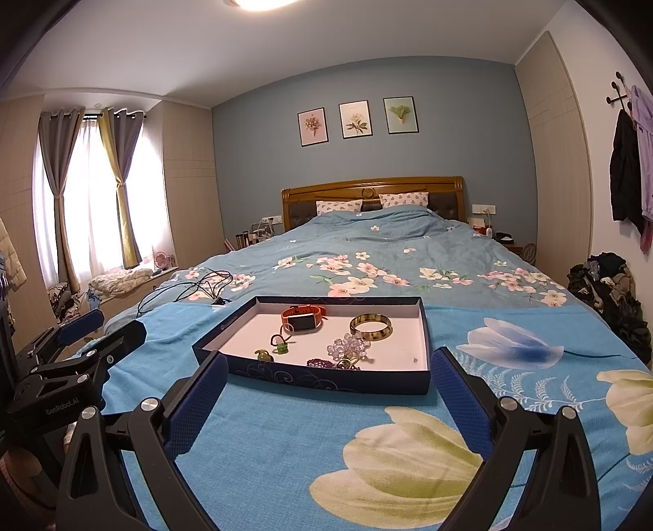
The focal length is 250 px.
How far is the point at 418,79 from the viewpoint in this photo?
5.703 ft

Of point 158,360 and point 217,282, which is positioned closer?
point 158,360

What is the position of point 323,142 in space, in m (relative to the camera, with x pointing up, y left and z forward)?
(1.422, 0.042, 2.257)

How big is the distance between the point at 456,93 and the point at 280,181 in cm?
210.1

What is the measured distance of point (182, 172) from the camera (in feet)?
7.316

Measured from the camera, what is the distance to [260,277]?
3.413 feet

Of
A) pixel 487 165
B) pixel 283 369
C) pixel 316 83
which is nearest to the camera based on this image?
pixel 283 369

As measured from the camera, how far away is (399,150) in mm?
2074

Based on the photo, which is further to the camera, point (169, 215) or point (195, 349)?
point (169, 215)

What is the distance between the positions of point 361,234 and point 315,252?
22.24 inches

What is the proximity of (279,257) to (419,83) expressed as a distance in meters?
2.218

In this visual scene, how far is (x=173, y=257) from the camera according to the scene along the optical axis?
2281 mm

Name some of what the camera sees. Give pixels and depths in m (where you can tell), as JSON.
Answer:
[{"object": "bed", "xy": [387, 244]}, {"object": "blue floral blanket", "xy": [286, 449], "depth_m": 0.182}, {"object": "shallow dark-blue box", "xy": [310, 377], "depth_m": 0.253}]

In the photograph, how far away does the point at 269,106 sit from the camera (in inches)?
88.99

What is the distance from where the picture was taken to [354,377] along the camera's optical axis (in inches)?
9.33

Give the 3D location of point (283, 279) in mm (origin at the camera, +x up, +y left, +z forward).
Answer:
(11, 137, 771)

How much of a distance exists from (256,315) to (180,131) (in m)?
2.831

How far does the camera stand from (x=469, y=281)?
0.732 metres
